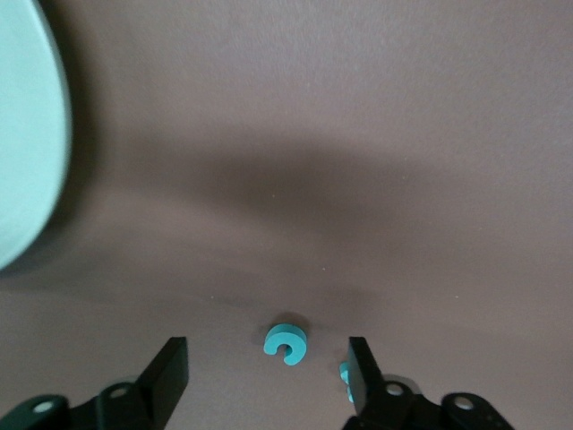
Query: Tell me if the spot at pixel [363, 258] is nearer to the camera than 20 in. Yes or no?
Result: Yes.
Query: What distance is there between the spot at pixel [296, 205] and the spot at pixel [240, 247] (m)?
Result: Approx. 0.039 m.
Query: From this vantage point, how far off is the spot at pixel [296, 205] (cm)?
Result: Approx. 18.1 cm.
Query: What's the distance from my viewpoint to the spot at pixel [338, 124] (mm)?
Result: Approx. 167 mm.
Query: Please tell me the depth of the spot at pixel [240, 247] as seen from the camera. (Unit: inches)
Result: Approx. 7.5 in.
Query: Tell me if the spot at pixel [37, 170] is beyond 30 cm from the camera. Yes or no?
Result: No.
